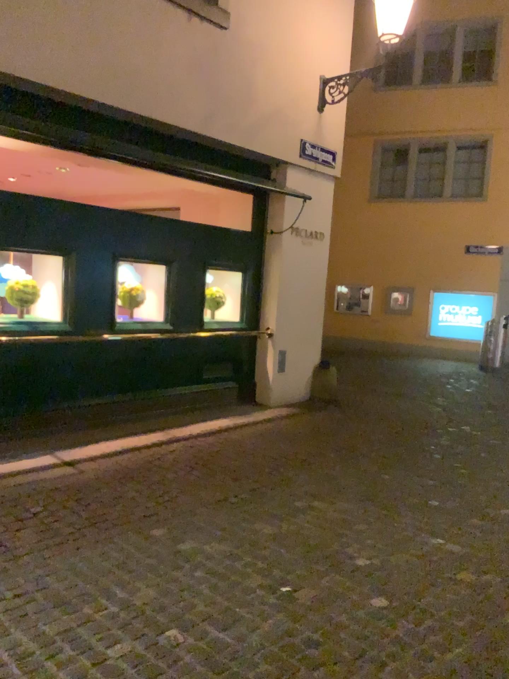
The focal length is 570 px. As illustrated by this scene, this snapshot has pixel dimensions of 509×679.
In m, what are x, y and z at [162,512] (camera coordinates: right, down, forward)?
(-0.62, 1.21, 3.82)

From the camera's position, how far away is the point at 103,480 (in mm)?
4324

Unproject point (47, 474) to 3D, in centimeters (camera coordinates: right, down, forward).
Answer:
(-156, 108, 432)

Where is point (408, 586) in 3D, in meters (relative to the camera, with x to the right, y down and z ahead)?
(0.81, 1.33, 2.98)

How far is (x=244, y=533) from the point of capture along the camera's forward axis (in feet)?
11.7

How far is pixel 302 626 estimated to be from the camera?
2582 millimetres

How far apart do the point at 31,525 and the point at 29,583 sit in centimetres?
71

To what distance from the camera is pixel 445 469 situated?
16.2ft

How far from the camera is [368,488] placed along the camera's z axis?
4449mm

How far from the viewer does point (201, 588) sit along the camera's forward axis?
9.40 ft

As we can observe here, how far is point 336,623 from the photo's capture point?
2619mm

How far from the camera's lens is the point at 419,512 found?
4.00m

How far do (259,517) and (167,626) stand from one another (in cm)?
135

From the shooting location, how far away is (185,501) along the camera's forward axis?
4.03 meters
